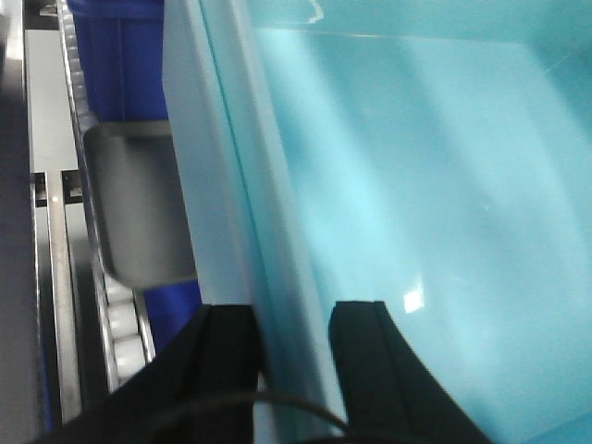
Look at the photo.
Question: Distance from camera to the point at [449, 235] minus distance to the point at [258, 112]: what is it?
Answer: 0.118 meters.

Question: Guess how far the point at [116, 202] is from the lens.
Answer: 0.495 meters.

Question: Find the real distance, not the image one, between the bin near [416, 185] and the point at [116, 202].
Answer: 0.359 meters.

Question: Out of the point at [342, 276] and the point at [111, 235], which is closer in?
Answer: The point at [342, 276].

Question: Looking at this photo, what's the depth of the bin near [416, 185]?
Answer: 0.239 meters.

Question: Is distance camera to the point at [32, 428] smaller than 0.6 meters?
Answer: Yes.

